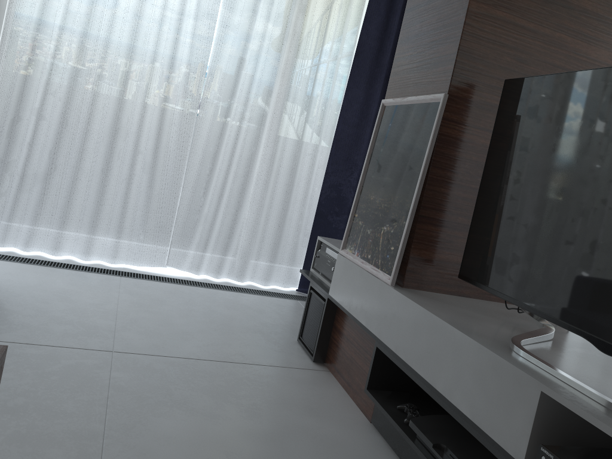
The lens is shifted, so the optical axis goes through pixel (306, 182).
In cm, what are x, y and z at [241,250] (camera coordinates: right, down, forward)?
(-42, 44, 343)

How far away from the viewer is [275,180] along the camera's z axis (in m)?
3.48

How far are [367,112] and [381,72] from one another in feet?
0.94

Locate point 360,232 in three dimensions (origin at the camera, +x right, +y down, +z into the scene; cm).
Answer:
(23, 21, 221)

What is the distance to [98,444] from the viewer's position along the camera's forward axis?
1423 mm

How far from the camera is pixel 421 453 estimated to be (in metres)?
1.50

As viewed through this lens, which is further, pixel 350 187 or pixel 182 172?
pixel 350 187

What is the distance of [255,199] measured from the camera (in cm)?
342

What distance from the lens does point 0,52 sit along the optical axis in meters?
2.89

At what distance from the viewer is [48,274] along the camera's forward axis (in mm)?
2751

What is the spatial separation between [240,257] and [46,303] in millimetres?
1305

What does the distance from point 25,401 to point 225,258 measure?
1.86 metres

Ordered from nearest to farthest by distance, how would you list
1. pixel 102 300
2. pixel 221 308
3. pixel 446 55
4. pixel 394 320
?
1. pixel 394 320
2. pixel 446 55
3. pixel 102 300
4. pixel 221 308

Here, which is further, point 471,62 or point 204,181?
point 204,181

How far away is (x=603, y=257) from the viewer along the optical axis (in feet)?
4.31

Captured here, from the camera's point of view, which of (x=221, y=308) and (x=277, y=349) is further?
(x=221, y=308)

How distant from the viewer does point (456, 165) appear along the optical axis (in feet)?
6.22

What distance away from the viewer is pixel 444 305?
1.74 m

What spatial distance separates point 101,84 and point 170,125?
1.47 feet

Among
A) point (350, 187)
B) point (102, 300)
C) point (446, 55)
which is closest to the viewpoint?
point (446, 55)

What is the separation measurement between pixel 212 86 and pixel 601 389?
2624 millimetres

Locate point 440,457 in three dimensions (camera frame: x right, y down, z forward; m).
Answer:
(0.36, 0.74, 1.43)

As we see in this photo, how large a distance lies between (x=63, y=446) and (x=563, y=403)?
1.22m
